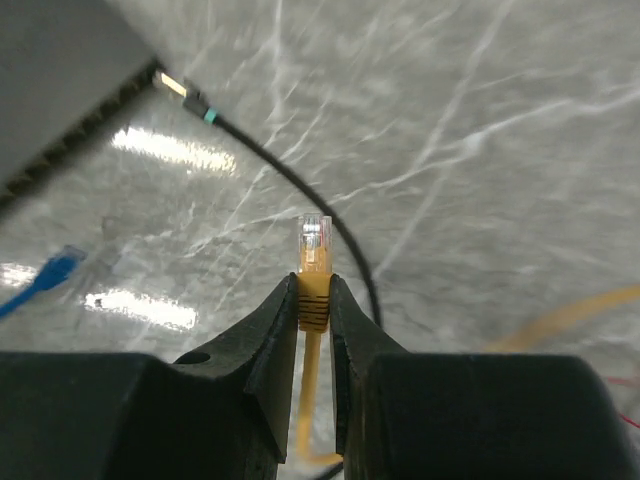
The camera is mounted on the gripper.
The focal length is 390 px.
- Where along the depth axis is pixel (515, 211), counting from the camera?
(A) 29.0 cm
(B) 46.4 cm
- (A) 29.0 cm
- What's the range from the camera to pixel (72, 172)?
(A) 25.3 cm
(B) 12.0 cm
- (A) 25.3 cm
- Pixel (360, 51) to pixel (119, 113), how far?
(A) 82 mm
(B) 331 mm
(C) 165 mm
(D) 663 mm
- (C) 165 mm
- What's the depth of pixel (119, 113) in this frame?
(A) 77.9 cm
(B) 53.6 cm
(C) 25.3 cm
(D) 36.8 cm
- (C) 25.3 cm
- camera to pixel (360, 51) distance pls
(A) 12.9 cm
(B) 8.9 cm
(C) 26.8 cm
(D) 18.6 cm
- (C) 26.8 cm
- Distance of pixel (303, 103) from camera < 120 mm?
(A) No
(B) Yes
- (A) No
